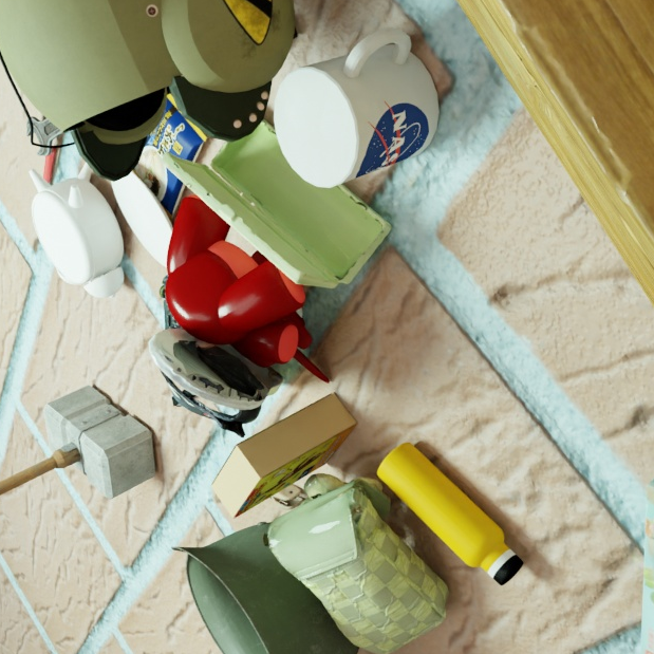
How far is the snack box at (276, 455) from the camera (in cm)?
95.6
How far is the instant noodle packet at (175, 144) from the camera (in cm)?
103.0
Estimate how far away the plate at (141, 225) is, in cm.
109.0
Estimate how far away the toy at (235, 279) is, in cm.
91.3
